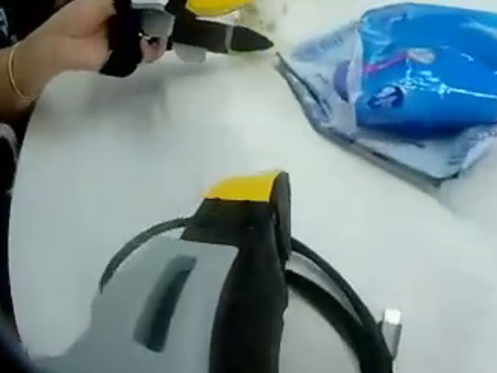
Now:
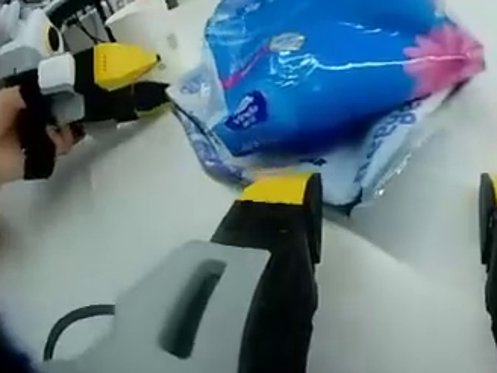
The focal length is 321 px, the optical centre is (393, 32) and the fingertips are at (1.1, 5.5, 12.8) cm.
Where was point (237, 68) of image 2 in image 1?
[375, 62]
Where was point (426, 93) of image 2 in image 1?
out of view
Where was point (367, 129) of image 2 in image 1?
[461, 132]
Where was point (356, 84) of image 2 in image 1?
[467, 103]
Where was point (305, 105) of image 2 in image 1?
[431, 107]
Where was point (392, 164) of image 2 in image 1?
[476, 159]
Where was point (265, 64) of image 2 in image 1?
[402, 67]
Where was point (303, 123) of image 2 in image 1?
[423, 116]
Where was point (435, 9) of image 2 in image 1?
out of view
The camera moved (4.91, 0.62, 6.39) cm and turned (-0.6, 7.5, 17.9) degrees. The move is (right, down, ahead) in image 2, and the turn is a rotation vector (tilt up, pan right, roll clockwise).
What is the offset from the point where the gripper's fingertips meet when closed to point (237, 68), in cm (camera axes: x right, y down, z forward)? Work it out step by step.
In image 1: (375, 62)
Lens distortion: too large to triangulate
Estimated depth ≈ 14.3 cm
Right of the camera ≈ -7.7 cm
Down from the camera ≈ 1.8 cm
Offset = (right, down, depth) - fingertips = (-7.7, 1.8, 14.3) - (1.1, 5.5, 12.8) = (-8.8, -3.7, 1.5) cm
Between the fingers? no
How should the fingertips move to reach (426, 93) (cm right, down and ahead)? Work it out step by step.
In image 1: out of view, so can't triangulate
Estimated depth ≈ 14.7 cm
Right of the camera = (x - centre x) · depth / focal length = (426 - 393) · 14.7 / 321 = 1.5 cm
Down from the camera = (y - centre y) · depth / focal length = (93 - 32) · 14.7 / 321 = 2.8 cm
Offset = (right, down, depth) - fingertips = (1.5, 2.8, 14.7) - (1.1, 5.5, 12.8) = (0.4, -2.7, 1.9) cm
Between the fingers? no
